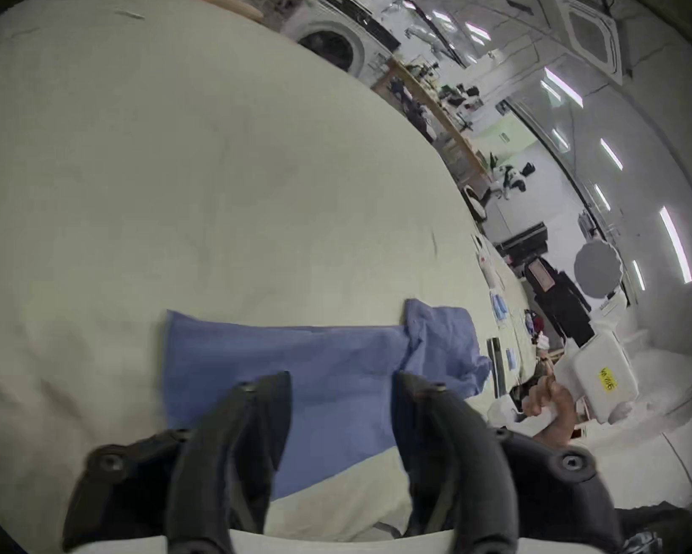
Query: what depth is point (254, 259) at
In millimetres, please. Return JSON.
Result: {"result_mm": 198}
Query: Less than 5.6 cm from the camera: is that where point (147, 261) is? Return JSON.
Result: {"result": false}
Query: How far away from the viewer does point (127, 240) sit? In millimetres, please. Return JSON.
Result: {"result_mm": 121}
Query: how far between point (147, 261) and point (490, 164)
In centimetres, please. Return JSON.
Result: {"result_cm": 454.0}
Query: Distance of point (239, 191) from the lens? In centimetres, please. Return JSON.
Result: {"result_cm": 20.9}
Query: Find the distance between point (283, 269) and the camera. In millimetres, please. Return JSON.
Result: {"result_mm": 216}
